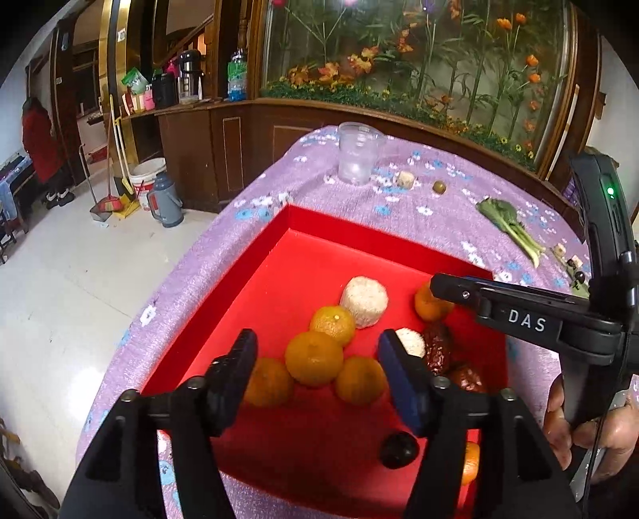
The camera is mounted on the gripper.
<question>What's the straight distance from the dark round fruit at (398,450) over to the orange at (314,358)? Reply in plain English.</question>
<answer>77 mm or so.</answer>
<question>What's the depth to the red tray at (319,243)? Reply in plain English.</question>
<answer>Looks like 258 mm.</answer>
<question>The orange at (314,358) — depth? Reply in plain English.</question>
<answer>Depth: 135 mm.</answer>
<question>If you measured straight from the red tray at (319,243) to the spot at (143,183) with a ruler, what would you get? Reply in plain English.</question>
<answer>Approximately 1639 mm.</answer>
<question>what is distance of the dark round fruit at (398,450) to the camera
Reply in plain English.</question>
<answer>Estimated at 107 mm.</answer>
